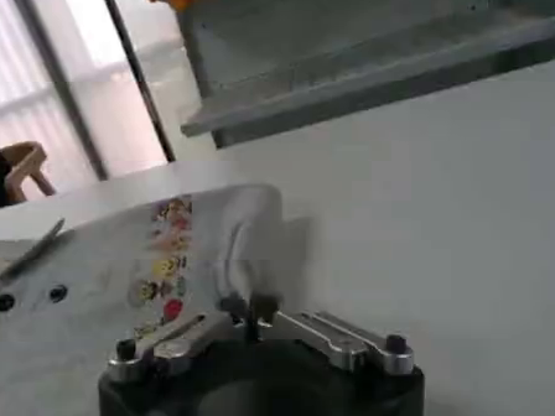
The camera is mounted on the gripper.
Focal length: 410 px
> For pixel x=6, y=373 and pixel x=382, y=173, whose distance to the camera is larger?
(a) pixel x=6, y=373 (b) pixel x=382, y=173
(b) pixel x=382, y=173
> How far away from the viewer does pixel x=554, y=289 sit?
(a) 0.105 m (b) 0.199 m
(b) 0.199 m
> Quick one: how much further out is pixel x=92, y=313 than pixel x=423, y=344?
(a) 0.082 m (b) 0.260 m (c) 0.464 m (d) 0.146 m
(a) 0.082 m
> Is the camera closer to pixel x=69, y=16 than to pixel x=485, y=20?
(a) No (b) Yes
(a) No
